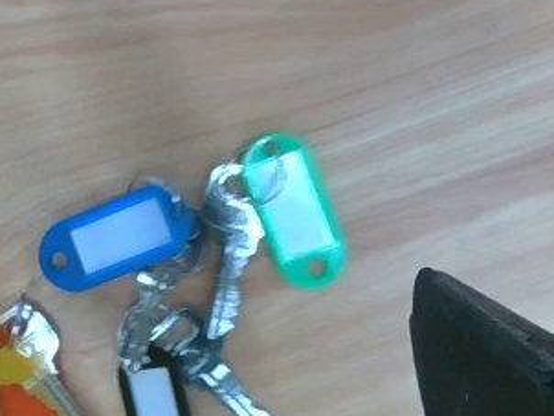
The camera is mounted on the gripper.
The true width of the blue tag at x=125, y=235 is 2.1 cm.
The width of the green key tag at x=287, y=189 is 2.1 cm.
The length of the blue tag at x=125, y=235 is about 4.8 cm.
